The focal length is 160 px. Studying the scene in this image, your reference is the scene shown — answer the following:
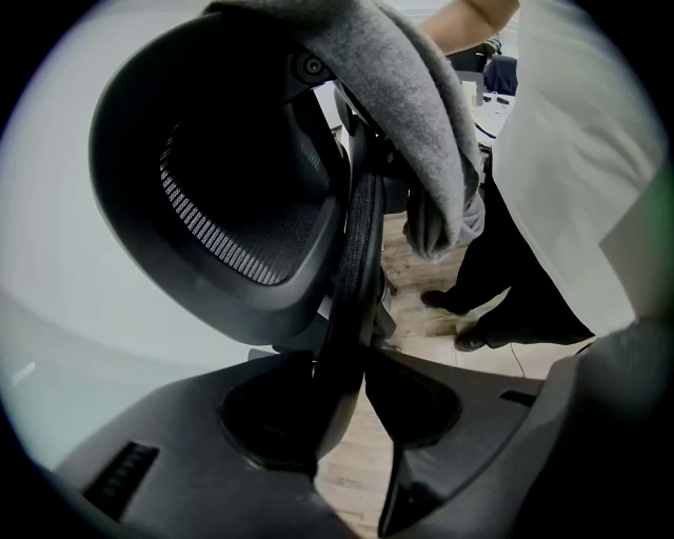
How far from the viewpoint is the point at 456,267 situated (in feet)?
3.53

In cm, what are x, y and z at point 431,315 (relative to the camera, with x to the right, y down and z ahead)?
(66.0, 31.9, 101.0)

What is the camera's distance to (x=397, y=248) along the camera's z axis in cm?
133.1

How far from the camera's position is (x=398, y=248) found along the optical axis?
1.33m

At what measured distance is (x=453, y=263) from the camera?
1.10 m

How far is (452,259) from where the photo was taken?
1.11m

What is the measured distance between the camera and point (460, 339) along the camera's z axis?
0.85 metres

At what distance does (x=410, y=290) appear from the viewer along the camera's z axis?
1.15 m

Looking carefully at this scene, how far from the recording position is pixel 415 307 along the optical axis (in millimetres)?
1074

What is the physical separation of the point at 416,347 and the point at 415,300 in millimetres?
339

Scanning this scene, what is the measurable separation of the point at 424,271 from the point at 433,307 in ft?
0.97

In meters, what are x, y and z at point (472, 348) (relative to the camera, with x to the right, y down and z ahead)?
(0.853, 0.501, 0.770)

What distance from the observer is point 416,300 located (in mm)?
1095

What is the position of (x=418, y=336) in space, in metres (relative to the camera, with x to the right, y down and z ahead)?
(0.556, 0.456, 0.983)
